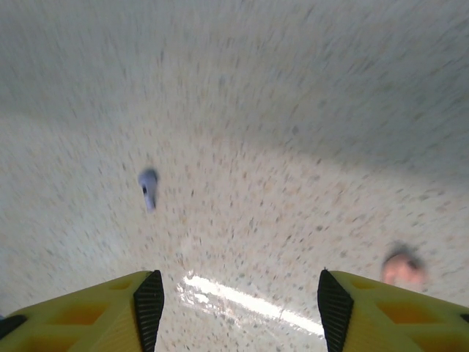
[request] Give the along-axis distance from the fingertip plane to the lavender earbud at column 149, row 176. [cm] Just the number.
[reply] 15.7
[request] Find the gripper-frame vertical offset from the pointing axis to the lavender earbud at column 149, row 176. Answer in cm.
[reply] 3.7 down
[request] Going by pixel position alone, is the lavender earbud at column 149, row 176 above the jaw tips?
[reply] yes
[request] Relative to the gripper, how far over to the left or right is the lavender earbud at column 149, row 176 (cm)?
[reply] 7.8 left
